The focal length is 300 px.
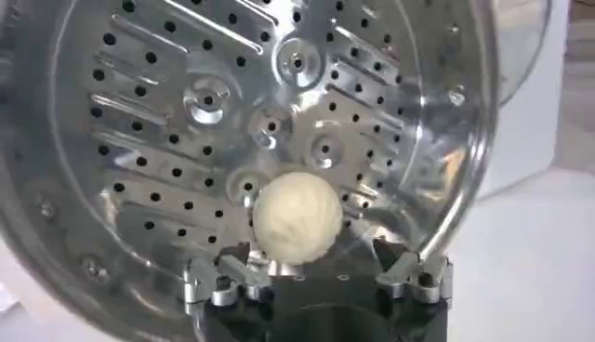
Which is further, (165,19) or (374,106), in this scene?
(374,106)

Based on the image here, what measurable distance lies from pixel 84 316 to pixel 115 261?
57 mm

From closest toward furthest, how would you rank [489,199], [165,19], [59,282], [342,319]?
[342,319] < [59,282] < [165,19] < [489,199]

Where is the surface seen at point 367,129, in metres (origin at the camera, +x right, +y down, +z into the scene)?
(0.060, -0.040, 0.268)

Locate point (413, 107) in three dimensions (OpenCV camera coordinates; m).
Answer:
(0.102, -0.061, 0.271)

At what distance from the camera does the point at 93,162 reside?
0.20 meters

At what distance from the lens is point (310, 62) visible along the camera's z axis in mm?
235

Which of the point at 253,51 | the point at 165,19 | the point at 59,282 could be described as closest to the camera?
the point at 59,282

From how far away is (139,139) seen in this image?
0.21 meters

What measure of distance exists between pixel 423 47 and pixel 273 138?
144 mm

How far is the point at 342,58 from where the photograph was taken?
24.2 centimetres

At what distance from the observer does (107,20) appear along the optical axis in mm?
180

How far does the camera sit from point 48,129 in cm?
18.2

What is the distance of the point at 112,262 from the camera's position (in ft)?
0.69

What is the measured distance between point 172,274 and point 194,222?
46mm

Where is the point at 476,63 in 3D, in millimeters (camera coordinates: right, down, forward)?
(125, -79, 212)

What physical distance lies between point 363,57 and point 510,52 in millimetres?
385

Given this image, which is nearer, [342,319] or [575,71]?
[342,319]

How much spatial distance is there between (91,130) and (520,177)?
0.67m

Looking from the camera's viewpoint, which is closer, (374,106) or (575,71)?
(374,106)

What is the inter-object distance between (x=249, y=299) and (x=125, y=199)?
0.15 m

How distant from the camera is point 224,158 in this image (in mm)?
235

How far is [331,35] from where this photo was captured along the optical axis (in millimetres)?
234
